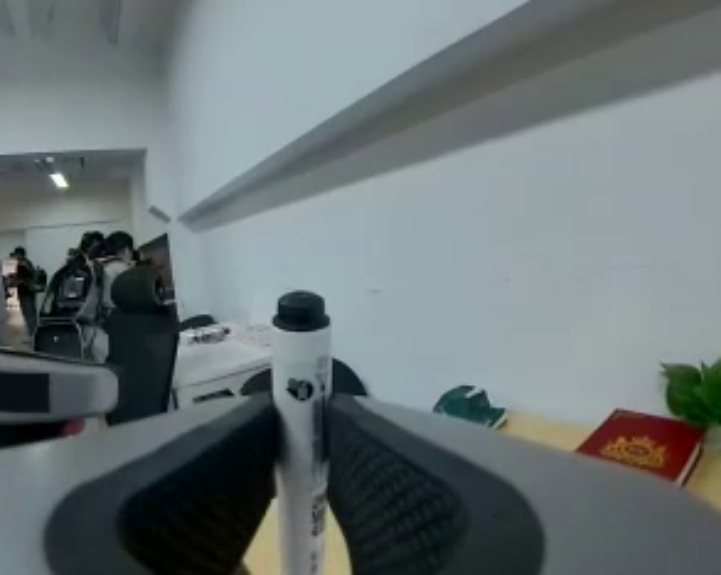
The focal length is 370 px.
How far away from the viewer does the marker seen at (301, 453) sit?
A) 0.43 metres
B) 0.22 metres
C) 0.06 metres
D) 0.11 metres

D

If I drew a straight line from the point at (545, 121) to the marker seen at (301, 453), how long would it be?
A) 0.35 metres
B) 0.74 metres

B

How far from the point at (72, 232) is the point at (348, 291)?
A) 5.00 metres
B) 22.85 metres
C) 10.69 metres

A

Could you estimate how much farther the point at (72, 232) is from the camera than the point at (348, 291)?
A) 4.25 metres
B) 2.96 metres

B

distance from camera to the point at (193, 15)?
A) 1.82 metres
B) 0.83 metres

A

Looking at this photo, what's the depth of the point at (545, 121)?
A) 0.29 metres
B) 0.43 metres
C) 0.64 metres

C

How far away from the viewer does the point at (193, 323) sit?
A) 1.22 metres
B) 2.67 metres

B

